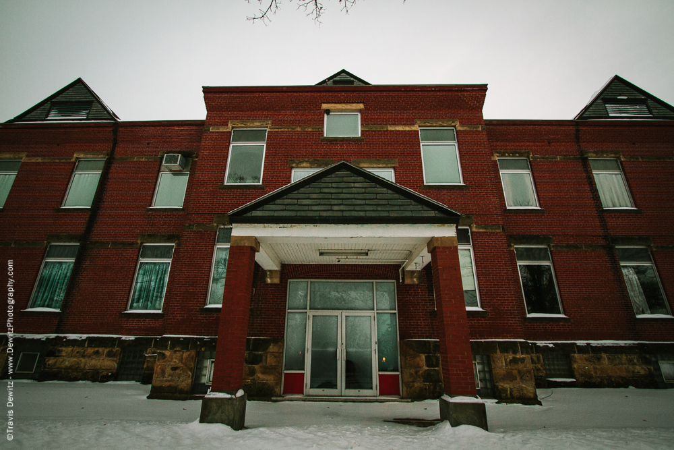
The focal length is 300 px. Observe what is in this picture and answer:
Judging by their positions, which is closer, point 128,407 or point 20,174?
point 128,407

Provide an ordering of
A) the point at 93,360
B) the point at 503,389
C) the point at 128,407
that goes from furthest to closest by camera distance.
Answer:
1. the point at 93,360
2. the point at 503,389
3. the point at 128,407

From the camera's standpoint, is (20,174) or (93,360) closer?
(93,360)

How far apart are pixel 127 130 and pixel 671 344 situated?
63.5ft

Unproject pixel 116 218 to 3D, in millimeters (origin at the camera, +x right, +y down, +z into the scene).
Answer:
(-7620, -209, 10469)

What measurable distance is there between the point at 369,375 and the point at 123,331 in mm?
7449

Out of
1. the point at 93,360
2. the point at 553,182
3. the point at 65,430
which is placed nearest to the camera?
the point at 65,430

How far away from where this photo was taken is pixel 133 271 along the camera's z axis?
9.83m

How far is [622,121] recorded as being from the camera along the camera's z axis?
11375mm

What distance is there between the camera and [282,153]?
999 centimetres

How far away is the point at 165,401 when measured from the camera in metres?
7.10

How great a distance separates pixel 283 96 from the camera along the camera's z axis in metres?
10.7

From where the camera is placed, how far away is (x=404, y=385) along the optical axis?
761 cm

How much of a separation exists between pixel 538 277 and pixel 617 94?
9.89m

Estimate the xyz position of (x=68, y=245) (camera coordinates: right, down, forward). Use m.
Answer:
(-9.15, 0.69, 10.34)

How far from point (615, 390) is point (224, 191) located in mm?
12271

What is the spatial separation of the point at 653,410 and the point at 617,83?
537 inches

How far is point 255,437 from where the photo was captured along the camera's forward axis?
447 cm

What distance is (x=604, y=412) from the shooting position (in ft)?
20.1

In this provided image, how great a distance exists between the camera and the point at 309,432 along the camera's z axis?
4723 mm

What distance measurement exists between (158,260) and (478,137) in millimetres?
11348

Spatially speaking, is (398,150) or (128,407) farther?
(398,150)

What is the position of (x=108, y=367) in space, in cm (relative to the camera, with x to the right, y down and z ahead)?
(-665, 414, 884)
